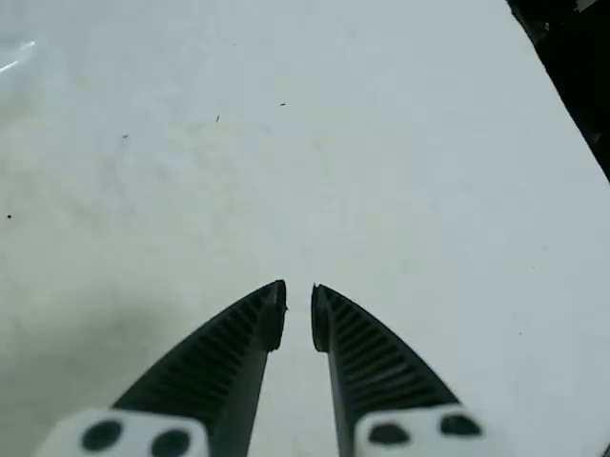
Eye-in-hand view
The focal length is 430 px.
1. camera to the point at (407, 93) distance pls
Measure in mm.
I'd estimate 261mm.
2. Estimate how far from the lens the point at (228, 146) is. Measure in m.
The point at (228, 146) sits about 0.188m away.
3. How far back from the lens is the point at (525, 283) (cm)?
About 26.3cm.
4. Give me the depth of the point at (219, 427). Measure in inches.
Roughly 3.1in from the viewpoint.
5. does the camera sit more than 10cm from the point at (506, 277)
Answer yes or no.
yes
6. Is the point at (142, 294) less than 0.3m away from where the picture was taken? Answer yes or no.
yes
